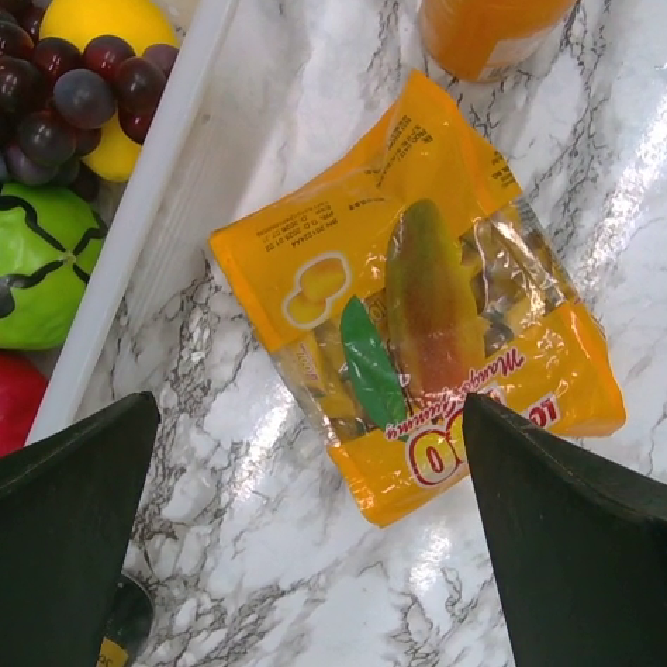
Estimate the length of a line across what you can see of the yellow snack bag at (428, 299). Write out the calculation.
Real size ≈ 13.1 cm
Edge pixels: (285, 381), (542, 235)
Size in the image = √((542 - 285)² + (381 - 235)²) = 296 px
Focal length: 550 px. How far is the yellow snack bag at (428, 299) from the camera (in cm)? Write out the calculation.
Distance from the camera = focal length · real size / size in the image = 550 · 13.1 / 296 = 24.3 cm
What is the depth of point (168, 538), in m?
0.33
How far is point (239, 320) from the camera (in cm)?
30.8
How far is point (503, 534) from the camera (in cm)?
11.8
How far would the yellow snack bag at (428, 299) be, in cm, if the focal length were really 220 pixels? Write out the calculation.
Distance from the camera = focal length · real size / size in the image = 220 · 13.1 / 296 = 9.7 cm
